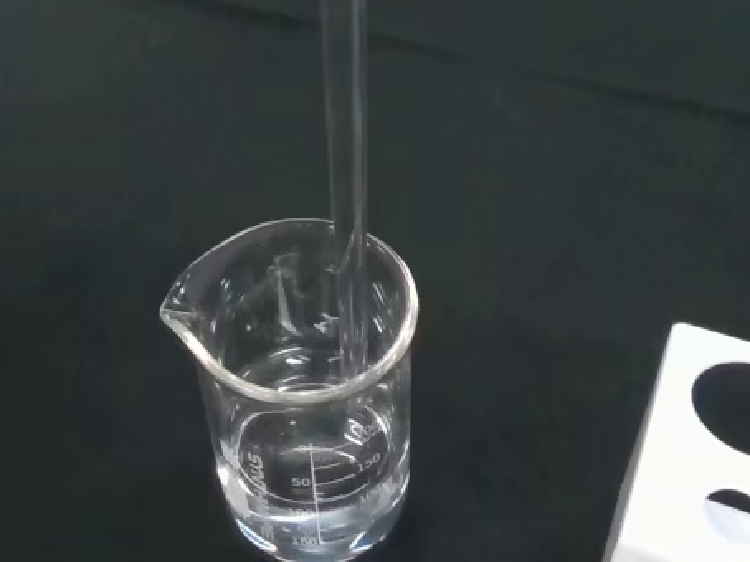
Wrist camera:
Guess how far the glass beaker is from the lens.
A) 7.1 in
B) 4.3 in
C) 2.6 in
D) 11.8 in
D
